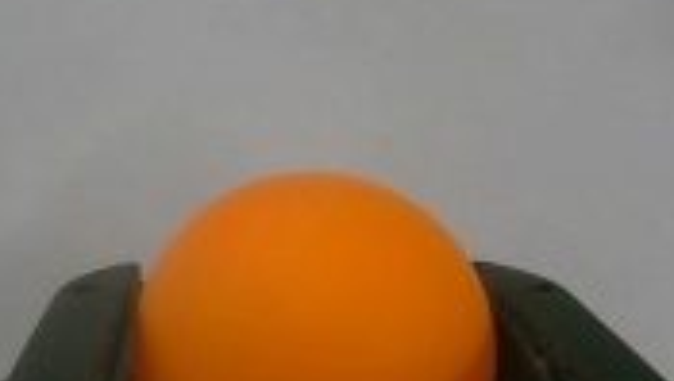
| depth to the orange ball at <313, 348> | 6.7 cm |
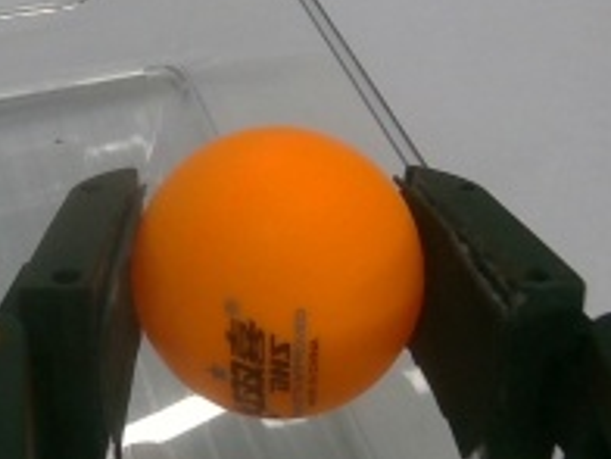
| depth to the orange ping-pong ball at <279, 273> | 7.2 cm |
